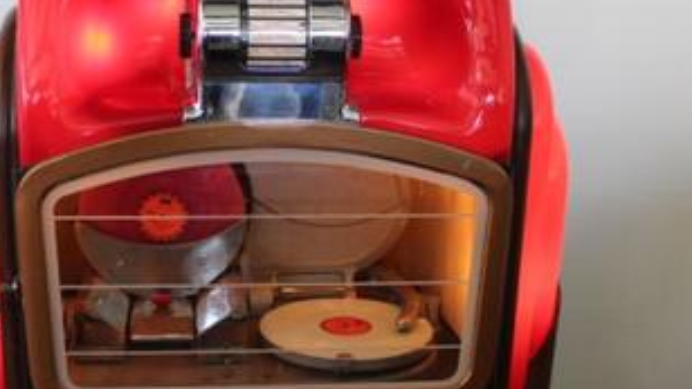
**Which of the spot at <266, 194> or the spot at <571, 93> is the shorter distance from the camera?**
The spot at <266, 194>

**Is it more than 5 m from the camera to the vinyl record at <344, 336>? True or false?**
False

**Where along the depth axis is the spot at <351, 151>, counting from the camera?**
~2.07 m

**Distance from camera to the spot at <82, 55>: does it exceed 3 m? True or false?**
False

